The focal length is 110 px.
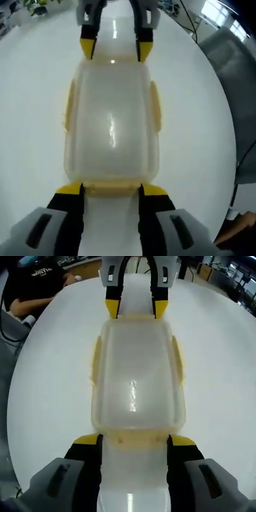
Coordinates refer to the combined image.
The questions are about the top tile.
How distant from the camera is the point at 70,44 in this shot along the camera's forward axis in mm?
168

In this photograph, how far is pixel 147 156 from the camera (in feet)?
0.441

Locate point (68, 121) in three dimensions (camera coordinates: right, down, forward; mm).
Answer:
(-75, -8, 129)

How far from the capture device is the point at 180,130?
0.496ft

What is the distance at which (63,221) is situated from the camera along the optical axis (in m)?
0.039

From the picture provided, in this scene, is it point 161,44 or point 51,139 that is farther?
point 161,44

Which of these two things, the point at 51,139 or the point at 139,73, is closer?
the point at 51,139

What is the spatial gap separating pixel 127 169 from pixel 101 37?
10.23 inches

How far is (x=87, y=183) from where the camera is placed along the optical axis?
0.100 m

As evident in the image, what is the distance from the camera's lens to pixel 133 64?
169mm

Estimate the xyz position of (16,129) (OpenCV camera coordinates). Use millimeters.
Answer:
(-175, 1, 112)

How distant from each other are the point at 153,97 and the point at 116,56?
0.323 feet

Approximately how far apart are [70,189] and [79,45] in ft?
0.811

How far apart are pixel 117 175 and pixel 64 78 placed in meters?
0.161

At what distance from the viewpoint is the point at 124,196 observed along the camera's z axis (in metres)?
0.116

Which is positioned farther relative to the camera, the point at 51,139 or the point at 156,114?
the point at 156,114

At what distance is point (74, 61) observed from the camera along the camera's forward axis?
0.513 ft
